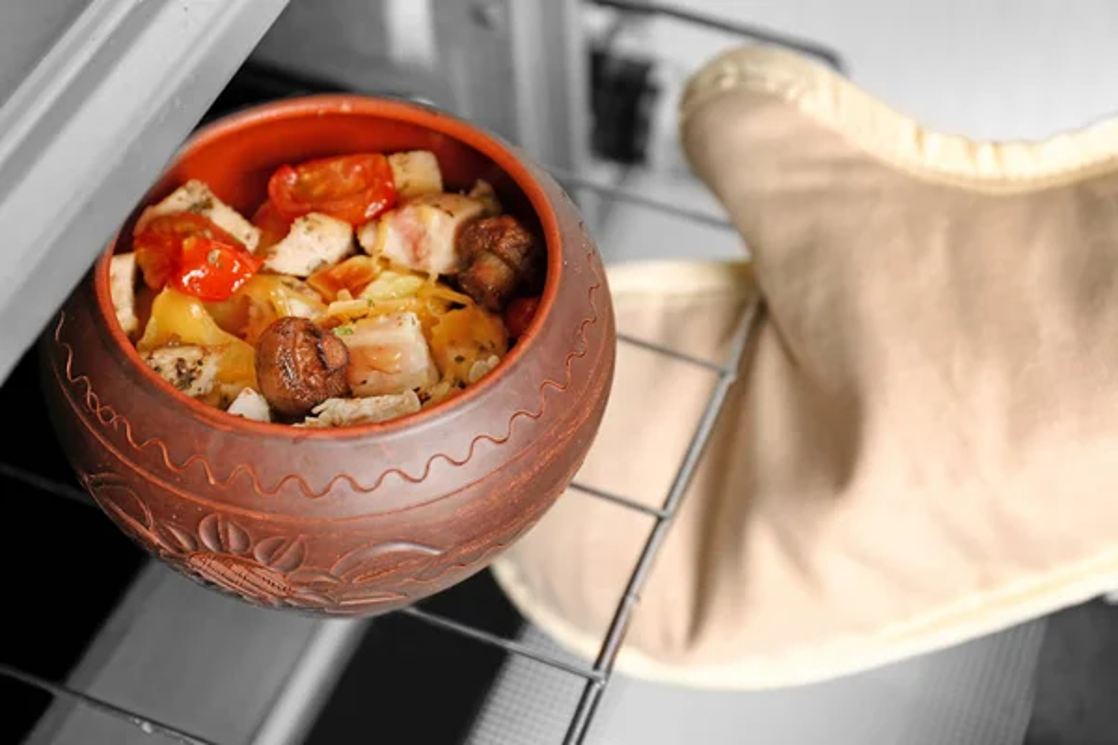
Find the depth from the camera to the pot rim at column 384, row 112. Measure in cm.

approx. 50.1 cm

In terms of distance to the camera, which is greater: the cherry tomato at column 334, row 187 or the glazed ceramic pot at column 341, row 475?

the cherry tomato

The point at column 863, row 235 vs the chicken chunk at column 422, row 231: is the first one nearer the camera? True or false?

false

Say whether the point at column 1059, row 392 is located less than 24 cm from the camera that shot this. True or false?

false

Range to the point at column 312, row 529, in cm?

approx. 43.7 cm

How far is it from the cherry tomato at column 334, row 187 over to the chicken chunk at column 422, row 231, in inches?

approx. 1.1 in

